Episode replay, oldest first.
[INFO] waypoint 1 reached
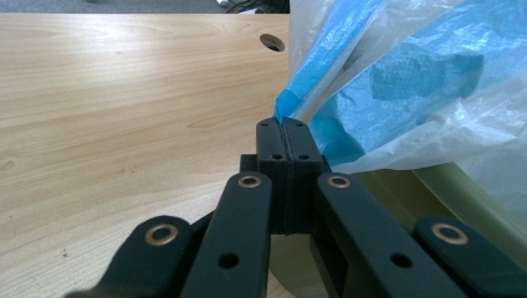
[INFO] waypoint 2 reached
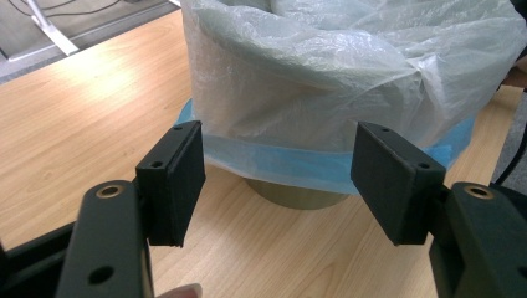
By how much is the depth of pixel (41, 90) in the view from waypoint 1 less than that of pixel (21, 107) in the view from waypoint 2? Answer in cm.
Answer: 10.1 centimeters
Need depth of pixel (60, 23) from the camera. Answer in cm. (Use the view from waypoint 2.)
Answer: approx. 162.0 centimeters
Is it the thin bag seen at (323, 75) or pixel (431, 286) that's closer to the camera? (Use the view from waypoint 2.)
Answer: the thin bag seen at (323, 75)
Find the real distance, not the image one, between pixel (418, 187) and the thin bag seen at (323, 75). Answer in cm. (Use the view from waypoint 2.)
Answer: approx. 9.0 centimeters
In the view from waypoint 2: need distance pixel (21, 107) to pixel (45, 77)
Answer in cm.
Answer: approx. 6.5 centimeters
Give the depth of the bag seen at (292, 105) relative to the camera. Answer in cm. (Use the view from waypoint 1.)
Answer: approx. 12.8 centimeters
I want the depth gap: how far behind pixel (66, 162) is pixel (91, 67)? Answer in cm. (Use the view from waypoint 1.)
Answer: approx. 6.7 centimeters
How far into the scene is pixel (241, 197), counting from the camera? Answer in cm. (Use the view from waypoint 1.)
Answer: approx. 6.9 centimeters
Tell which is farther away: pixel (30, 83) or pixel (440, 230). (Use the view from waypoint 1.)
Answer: pixel (30, 83)
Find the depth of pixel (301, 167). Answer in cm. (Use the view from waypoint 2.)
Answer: approx. 19.5 centimeters
